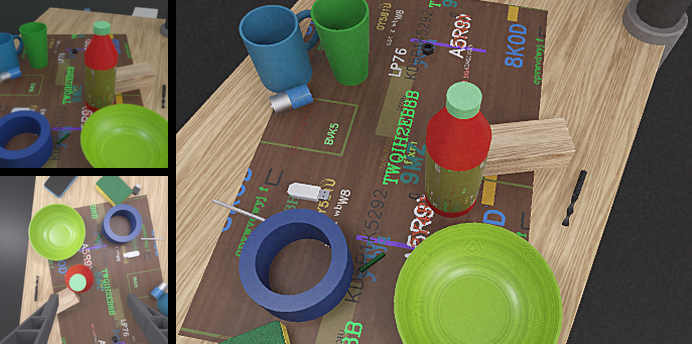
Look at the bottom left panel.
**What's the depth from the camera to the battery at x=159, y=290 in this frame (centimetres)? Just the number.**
39.9

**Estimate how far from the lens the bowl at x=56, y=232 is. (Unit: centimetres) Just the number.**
42.6

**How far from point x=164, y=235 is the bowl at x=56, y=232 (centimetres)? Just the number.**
33.9

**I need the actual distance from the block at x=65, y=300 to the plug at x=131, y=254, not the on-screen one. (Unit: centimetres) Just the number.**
24.4

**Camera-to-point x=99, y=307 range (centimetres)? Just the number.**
42.4

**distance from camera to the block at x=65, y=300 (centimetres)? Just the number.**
38.7

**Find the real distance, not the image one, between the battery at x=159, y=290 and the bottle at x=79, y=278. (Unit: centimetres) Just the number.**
28.6

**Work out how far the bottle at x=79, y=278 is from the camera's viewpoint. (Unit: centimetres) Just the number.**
23.9

